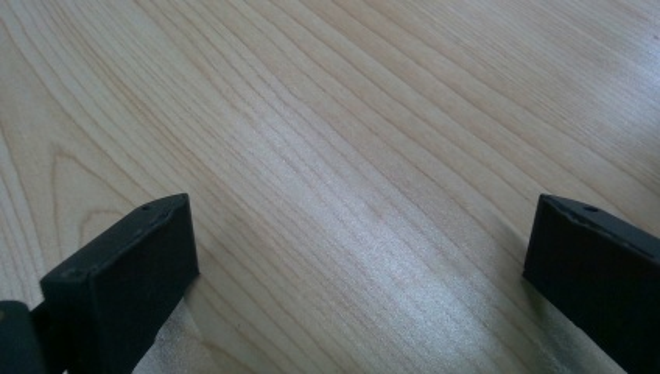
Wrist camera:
- Camera-to-point (472, 212) range? Reply in plain English.
- In this image, the depth of point (472, 212) is roughly 10.4 cm.
- What's the camera's distance to point (66, 310)? Reply in plain English.
- In camera coordinates, point (66, 310) has a depth of 5.3 cm.
- Out of point (304, 59) and point (383, 169), which is closer in? Reply in plain English.
- Comparing point (304, 59) and point (383, 169), the smaller distance from the camera belongs to point (383, 169).
- I want the one farther from the camera, point (659, 268) or point (293, 70). Reply in plain English.
- Looking at point (659, 268) and point (293, 70), the one further back is point (293, 70).
- depth from camera for point (526, 172)
Reply in plain English.
- The z-distance from the camera to point (526, 172) is 11.0 cm.
